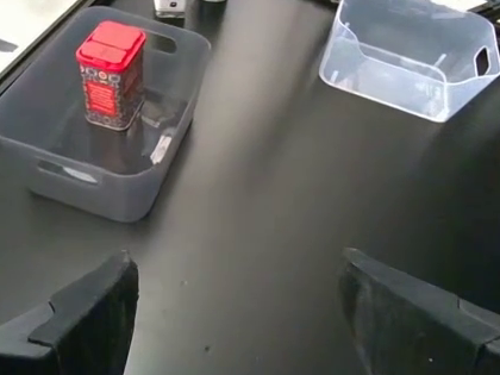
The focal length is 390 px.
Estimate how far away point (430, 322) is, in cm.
6.8
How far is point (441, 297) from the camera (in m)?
0.07
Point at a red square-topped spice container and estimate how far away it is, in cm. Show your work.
Position in the image: (108, 55)
Edges: (108, 126), (111, 21)
Apparent size = sqrt((111 - 108)^2 + (126 - 21)^2) = 105 px
Real size ≈ 10.1 cm
Distance = focal length * real size / apparent size = 390 * 10.1 / 105 = 37.5 cm
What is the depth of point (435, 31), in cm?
55.2
